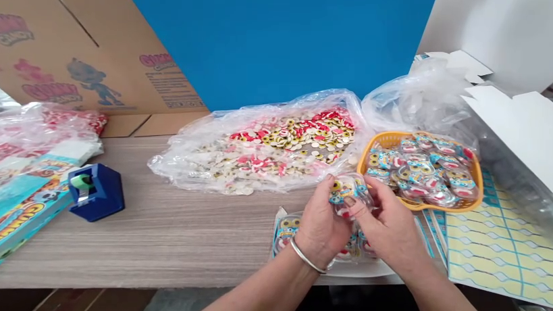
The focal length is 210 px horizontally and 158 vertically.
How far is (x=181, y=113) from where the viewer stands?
835 mm

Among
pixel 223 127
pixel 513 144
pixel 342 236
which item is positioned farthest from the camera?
pixel 223 127

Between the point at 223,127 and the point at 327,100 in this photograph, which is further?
the point at 223,127

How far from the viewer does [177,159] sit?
60.5 centimetres

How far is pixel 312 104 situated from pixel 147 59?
0.517m

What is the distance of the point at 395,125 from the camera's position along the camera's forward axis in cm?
48.7

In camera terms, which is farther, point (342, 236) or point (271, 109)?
point (271, 109)

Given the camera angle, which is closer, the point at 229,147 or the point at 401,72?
the point at 401,72

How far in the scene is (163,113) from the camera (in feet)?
2.784

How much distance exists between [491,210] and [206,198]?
64.1 centimetres

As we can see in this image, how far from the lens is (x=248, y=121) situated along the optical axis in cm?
63.1

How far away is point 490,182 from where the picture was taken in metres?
0.424

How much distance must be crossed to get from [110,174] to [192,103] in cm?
35.9

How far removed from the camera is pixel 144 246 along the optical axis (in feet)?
1.696

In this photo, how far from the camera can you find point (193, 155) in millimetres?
619

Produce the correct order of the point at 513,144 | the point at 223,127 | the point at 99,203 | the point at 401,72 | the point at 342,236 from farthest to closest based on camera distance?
the point at 223,127
the point at 99,203
the point at 401,72
the point at 513,144
the point at 342,236

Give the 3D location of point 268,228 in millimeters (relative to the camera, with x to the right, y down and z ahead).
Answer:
(-11, 197, 483)

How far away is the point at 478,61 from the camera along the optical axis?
747 mm

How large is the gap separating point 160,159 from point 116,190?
13.7cm

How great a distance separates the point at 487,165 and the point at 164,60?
3.193ft

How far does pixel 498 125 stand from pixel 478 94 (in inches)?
5.93

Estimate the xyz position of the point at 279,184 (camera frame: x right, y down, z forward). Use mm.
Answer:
(12, 90, 531)

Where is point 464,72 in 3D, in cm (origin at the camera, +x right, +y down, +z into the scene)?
(75.2, -44.0, 65.8)
